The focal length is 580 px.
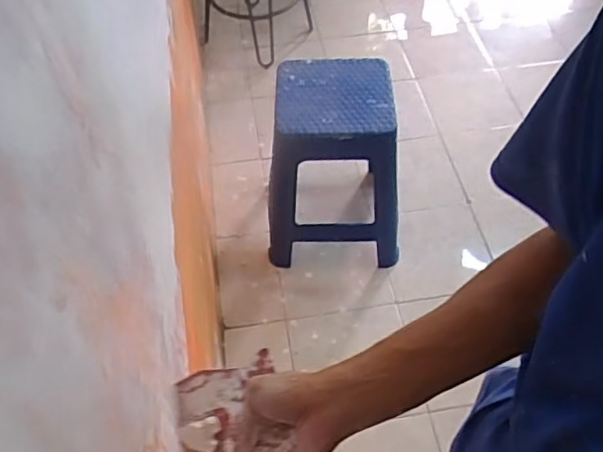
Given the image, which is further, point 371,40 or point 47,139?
point 371,40

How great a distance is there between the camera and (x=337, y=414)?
1.477ft

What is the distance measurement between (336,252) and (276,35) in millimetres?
1002

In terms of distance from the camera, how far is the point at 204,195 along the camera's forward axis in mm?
1553

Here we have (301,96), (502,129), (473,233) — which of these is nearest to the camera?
(301,96)

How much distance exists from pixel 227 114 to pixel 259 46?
340 millimetres

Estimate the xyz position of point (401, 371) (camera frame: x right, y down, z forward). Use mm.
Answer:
(77, 112, 449)

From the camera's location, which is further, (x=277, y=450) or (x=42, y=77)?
(x=277, y=450)

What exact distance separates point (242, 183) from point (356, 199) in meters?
0.372

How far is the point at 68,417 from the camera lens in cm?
33.6

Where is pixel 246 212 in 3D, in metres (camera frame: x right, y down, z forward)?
(-0.167, -0.041, 1.773)

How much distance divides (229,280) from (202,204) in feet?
0.752

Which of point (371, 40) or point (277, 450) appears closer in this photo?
point (277, 450)

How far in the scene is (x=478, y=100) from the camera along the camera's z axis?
212.3 centimetres

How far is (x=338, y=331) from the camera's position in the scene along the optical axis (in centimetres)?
151.9

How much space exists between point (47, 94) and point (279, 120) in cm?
98.7

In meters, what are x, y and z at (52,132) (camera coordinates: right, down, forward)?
(-0.156, -0.058, 0.366)

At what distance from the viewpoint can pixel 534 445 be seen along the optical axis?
1.338ft

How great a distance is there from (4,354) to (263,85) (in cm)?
194.8

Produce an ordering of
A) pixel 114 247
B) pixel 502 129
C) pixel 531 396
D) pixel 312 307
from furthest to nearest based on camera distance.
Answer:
pixel 502 129 > pixel 312 307 > pixel 114 247 > pixel 531 396

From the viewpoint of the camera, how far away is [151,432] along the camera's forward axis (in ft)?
1.703

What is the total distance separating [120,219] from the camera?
20.54 inches

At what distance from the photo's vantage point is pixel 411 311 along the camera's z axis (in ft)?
5.139
